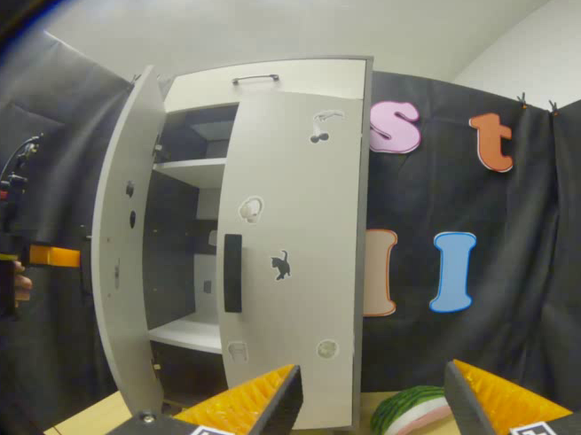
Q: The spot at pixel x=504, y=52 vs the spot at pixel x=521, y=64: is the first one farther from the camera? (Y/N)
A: Y
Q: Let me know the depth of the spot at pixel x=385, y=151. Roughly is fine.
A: 34 inches
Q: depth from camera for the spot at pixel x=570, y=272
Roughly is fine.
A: 24 inches
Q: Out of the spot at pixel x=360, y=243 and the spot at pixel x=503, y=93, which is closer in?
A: the spot at pixel x=360, y=243
